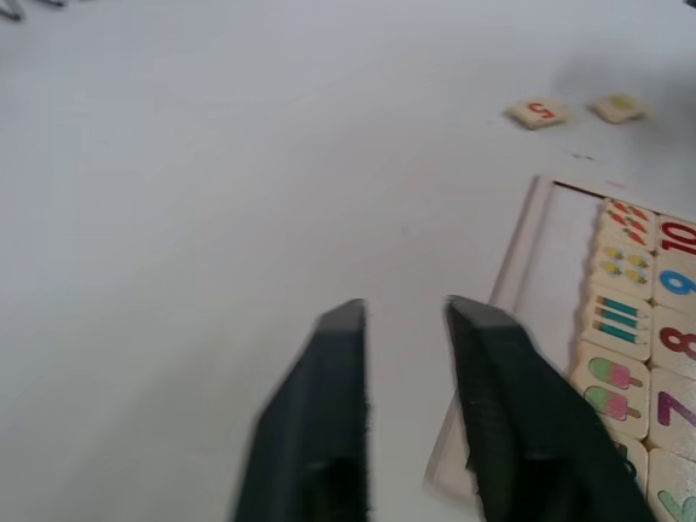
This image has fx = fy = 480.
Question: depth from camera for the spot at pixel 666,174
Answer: 11.3 in

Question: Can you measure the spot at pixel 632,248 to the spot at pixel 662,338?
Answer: 2.2 in

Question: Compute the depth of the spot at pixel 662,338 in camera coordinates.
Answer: 7.6 in

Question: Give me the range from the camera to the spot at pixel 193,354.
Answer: 7.3 in

